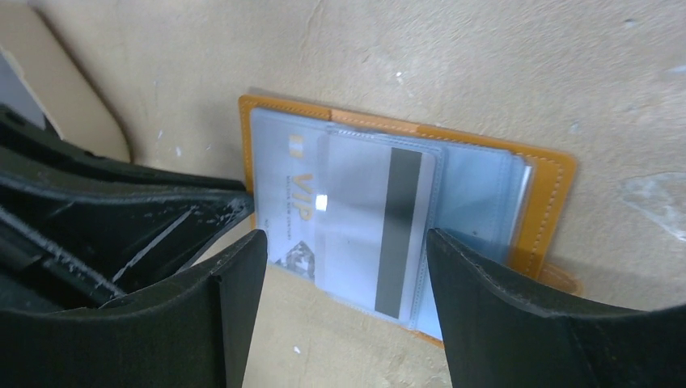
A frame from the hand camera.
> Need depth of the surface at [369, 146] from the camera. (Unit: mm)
154 millimeters
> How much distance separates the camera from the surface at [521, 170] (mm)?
128 millimeters
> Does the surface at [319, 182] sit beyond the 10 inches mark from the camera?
No
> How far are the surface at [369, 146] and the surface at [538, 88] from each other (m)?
0.068 meters
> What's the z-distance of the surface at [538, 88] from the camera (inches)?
4.7 inches
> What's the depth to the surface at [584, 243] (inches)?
5.0 inches
